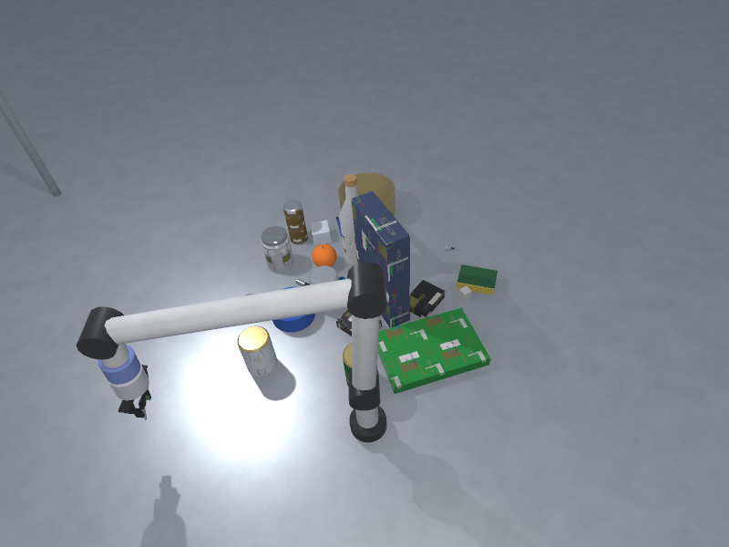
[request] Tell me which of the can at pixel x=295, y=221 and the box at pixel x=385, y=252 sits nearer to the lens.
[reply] The nearer one is the box.
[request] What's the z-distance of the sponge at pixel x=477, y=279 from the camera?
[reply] The depth is 4.6 feet.
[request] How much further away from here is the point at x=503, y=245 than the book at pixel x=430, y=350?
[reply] The point at x=503, y=245 is 0.9 feet farther back.
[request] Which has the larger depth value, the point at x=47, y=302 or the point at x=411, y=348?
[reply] The point at x=47, y=302, it's more distant.
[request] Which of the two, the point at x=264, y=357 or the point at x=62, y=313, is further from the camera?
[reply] The more distant is the point at x=62, y=313.
